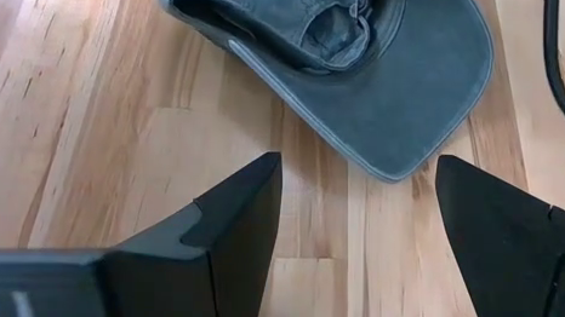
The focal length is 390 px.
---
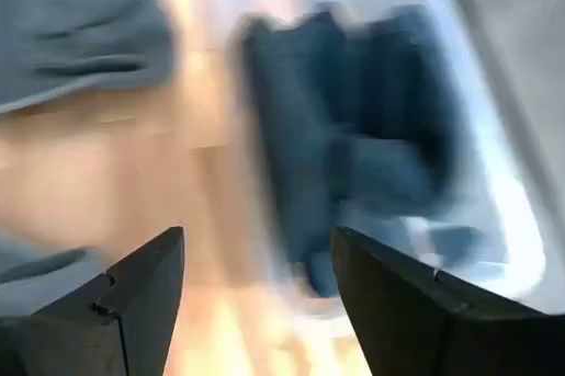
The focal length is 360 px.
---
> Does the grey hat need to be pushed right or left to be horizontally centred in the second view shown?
Right
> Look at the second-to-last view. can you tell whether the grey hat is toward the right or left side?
Right
